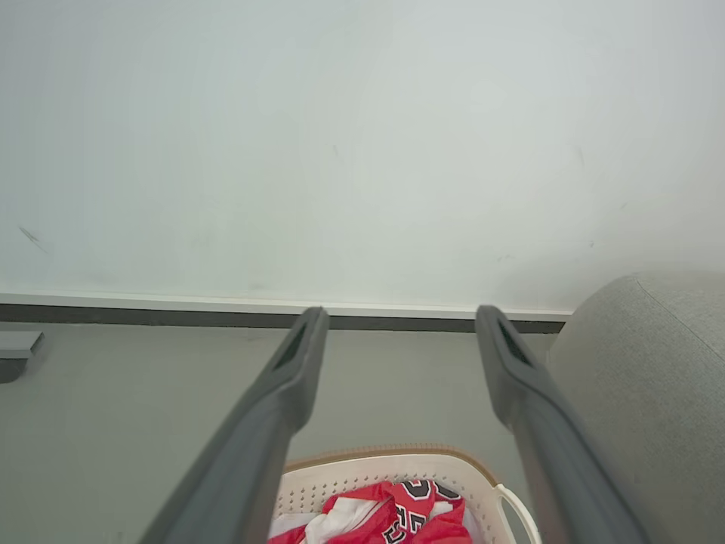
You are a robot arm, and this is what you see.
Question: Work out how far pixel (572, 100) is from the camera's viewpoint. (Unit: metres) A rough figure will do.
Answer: 0.59 metres

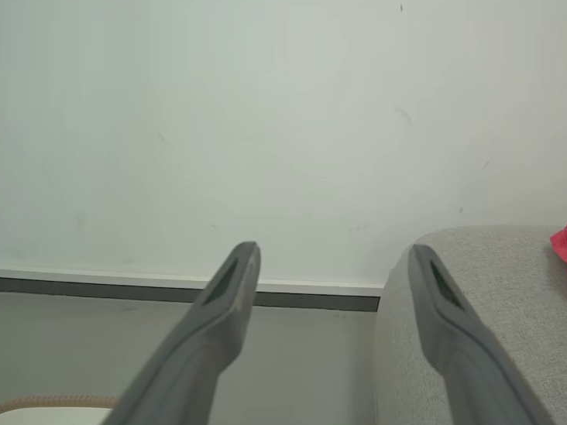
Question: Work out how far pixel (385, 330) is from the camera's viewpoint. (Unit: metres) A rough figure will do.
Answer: 0.45 metres

